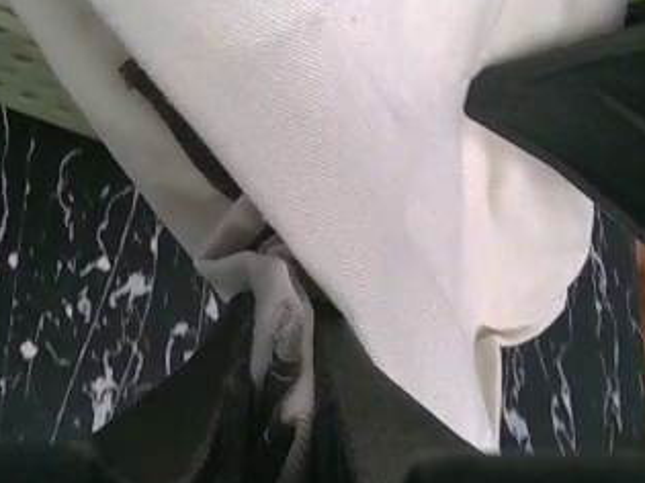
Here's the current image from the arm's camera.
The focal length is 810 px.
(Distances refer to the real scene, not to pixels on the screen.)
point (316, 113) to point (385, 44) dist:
2.6 centimeters
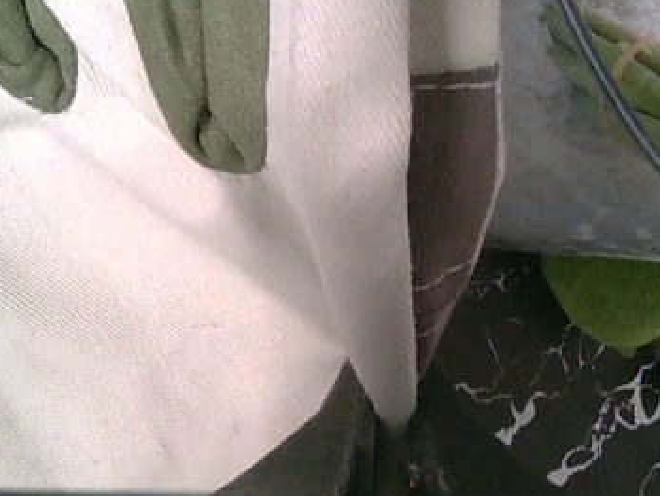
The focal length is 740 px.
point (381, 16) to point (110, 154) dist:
9.8 centimeters
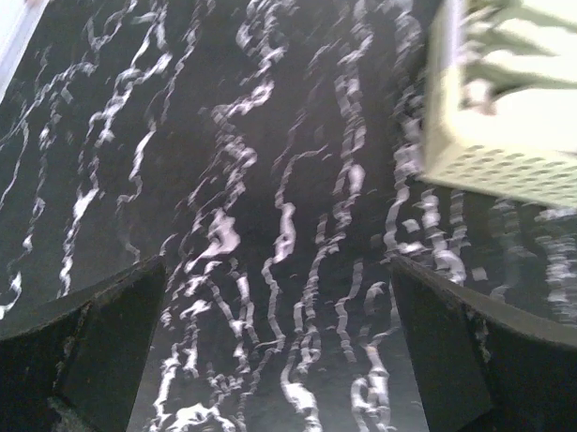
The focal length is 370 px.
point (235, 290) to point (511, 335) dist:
24.3 centimeters
